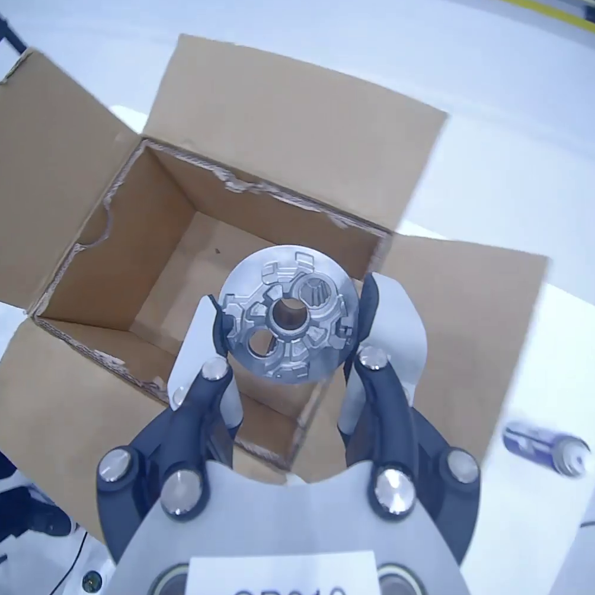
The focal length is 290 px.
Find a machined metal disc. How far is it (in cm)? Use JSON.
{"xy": [285, 351], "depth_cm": 11.1}
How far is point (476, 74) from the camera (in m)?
1.244
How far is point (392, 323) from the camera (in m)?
0.095
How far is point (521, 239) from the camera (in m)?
1.044
